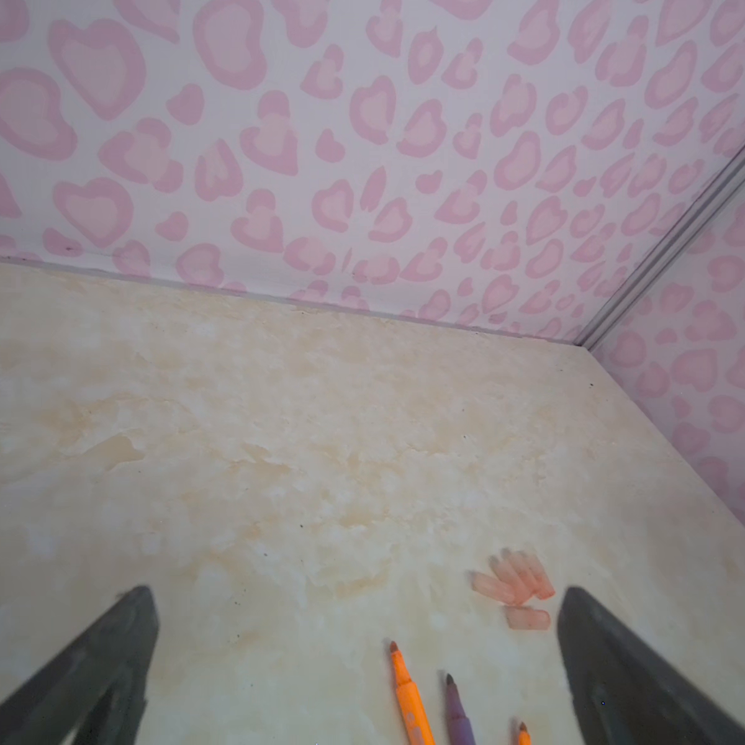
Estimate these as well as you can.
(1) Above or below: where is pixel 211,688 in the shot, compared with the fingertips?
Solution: Pixel 211,688 appears below the fingertips in the shot.
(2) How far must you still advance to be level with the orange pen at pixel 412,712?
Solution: Approx. 9 centimetres.
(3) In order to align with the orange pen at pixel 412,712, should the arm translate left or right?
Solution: Right, no doubt.
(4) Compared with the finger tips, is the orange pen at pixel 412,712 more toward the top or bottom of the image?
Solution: The orange pen at pixel 412,712 is closer to the bottom edge than the finger tips.
